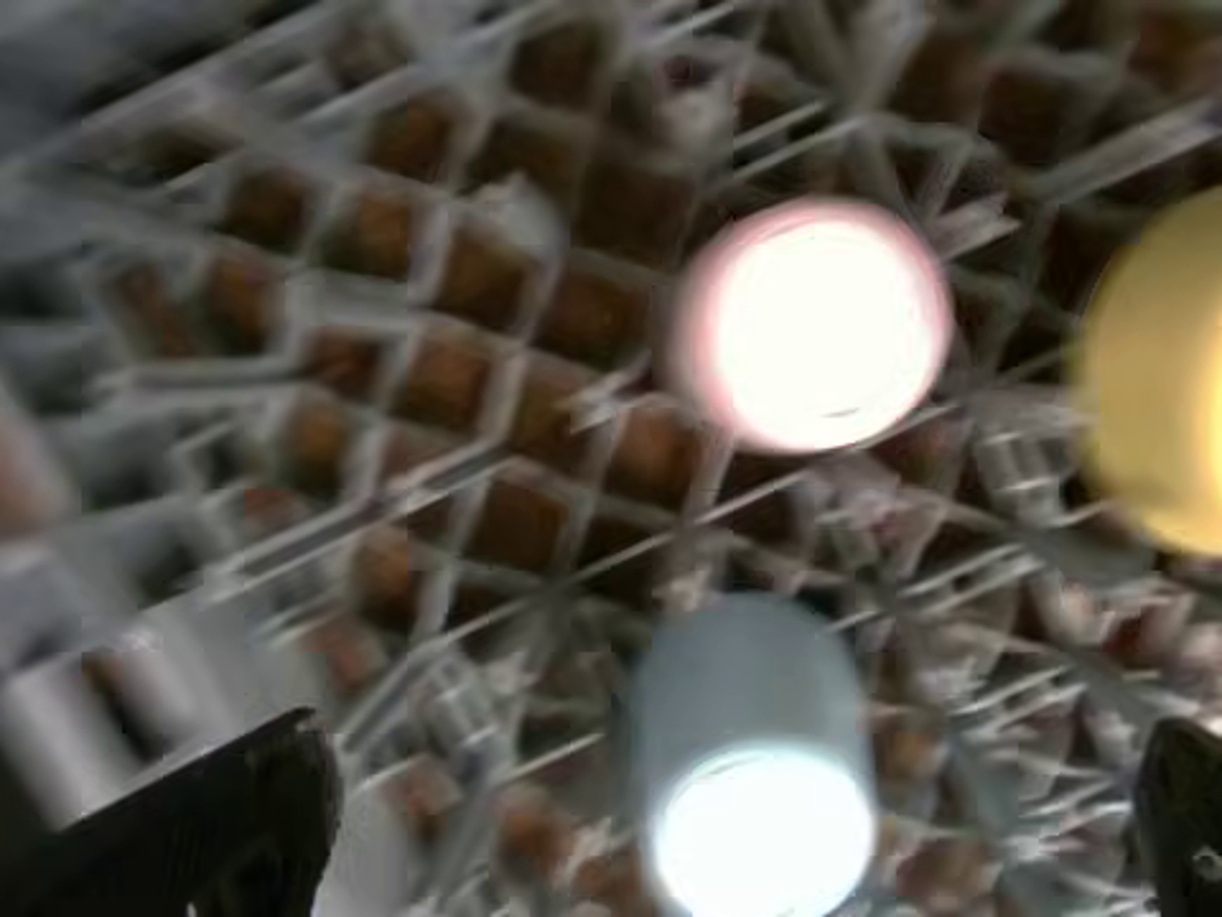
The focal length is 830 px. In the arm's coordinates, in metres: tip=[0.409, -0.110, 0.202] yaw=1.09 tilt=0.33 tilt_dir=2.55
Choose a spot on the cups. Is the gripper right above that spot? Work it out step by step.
Cups: at (815, 324)
Spot straight below the gripper: (707, 495)
Gap right in the picture ≈ 0.023 m
Gap up in the picture ≈ 0.055 m
Picture right, in the arm's axes = (cos(yaw), sin(yaw)) = (cos(1.09), sin(1.09)) = (0.462, 0.887)
Picture up, in the arm's axes = (-sin(yaw), cos(yaw)) = (-0.887, 0.462)
Move = gap right × picture right + gap up × picture up = 0.023 × (0.462, 0.887) + 0.055 × (-0.887, 0.462) = (-0.038, 0.046) m
New position = tip + move = (0.409, -0.110) + (-0.038, 0.046) = (0.371, -0.064) m
Distance to move = √((-0.038)² + 0.046²) = 0.060 m
Lined up (within 0.02 m)? 0.060 ≥ 0.02, so no
